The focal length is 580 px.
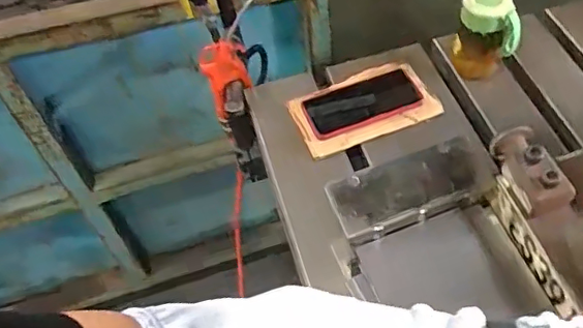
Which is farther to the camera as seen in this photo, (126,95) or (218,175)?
(218,175)

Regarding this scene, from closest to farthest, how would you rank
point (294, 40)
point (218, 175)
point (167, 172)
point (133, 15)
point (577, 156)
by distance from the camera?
point (577, 156) < point (133, 15) < point (294, 40) < point (167, 172) < point (218, 175)

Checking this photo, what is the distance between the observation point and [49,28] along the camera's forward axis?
101.1 centimetres

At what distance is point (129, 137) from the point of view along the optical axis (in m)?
1.32

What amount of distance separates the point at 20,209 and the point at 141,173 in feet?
0.88

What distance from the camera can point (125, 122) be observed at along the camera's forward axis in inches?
51.17

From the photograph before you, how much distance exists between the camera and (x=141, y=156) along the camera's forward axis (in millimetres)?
1356

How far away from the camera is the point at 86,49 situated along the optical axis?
45.99 inches

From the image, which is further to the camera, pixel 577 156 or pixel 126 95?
pixel 126 95

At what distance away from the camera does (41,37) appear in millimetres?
1014

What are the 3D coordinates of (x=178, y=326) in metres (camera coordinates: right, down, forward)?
(-0.061, 0.088, 0.320)

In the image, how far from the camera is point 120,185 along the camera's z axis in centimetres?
137.0

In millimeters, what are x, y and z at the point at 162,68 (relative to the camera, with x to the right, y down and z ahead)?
(-258, -192, 1204)

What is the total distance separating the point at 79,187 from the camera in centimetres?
127.0

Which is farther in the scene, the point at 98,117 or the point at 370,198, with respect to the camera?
the point at 98,117

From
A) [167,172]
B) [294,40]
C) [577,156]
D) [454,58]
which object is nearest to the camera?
[577,156]

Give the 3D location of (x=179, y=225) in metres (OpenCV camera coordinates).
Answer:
(-0.320, 0.176, 1.701)

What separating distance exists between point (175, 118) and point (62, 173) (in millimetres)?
253

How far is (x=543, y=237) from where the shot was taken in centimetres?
54.5

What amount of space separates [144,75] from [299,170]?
1.589ft

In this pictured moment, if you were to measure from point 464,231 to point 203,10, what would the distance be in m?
0.52

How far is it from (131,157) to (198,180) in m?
0.27

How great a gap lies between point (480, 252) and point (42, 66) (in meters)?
0.95
